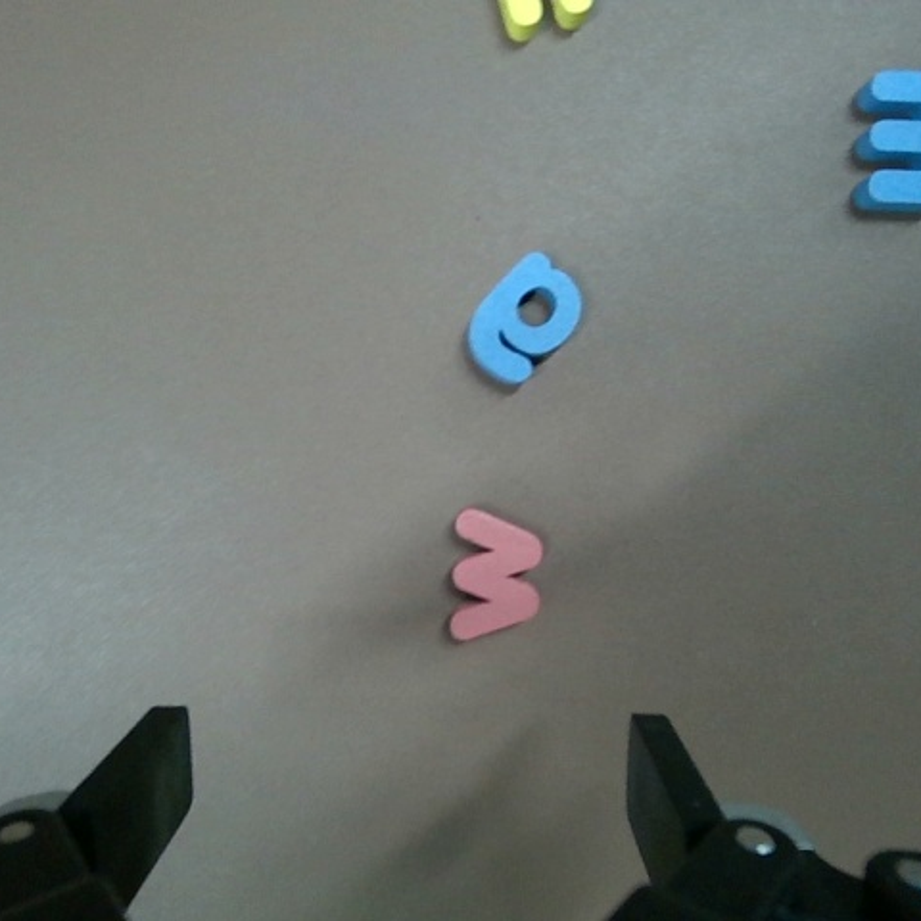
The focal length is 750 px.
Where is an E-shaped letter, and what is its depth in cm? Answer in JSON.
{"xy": [904, 142], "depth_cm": 20.4}
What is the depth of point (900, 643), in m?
0.214
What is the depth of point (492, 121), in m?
0.207
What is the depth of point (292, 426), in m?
0.206
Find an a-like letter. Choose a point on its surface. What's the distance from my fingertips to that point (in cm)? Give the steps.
Where the fingertips would meet: at (410, 749), depth ≈ 16.4 cm
A-like letter: at (522, 317), depth ≈ 20.8 cm
Ahead = object depth - fingertip depth = 20.8 - 16.4 = 4.4 cm
Right of the fingertips ≈ 2.9 cm
Down from the fingertips ≈ -10.4 cm
Distance = √(ahead² + right² + down²) = √(4.4² + 2.9² + (-10.4)²) = 11.7 cm
